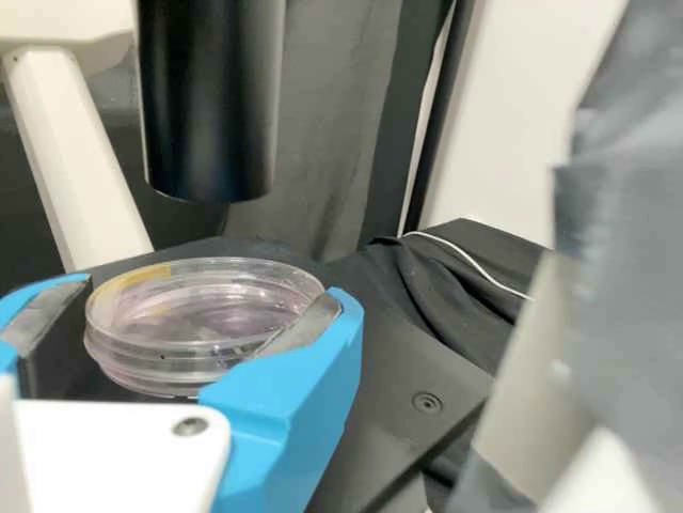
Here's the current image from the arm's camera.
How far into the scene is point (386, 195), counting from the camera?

It's roughly 36 in from the lens.

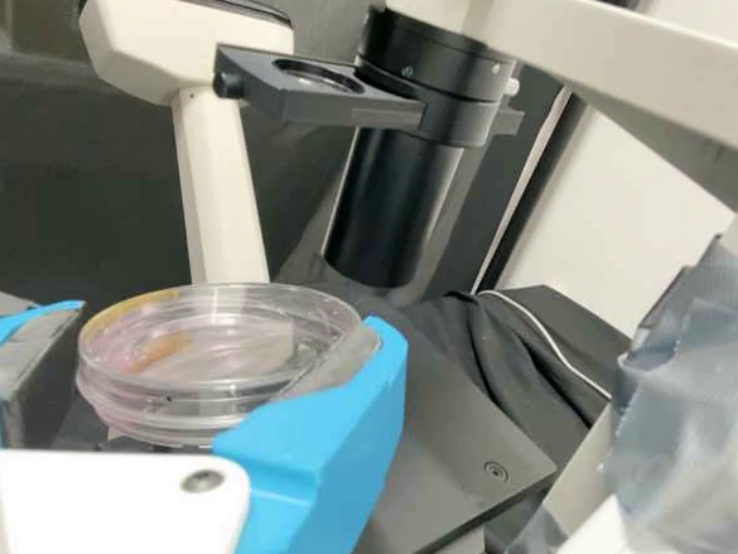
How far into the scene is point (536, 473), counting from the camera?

It's roughly 11 in from the lens.

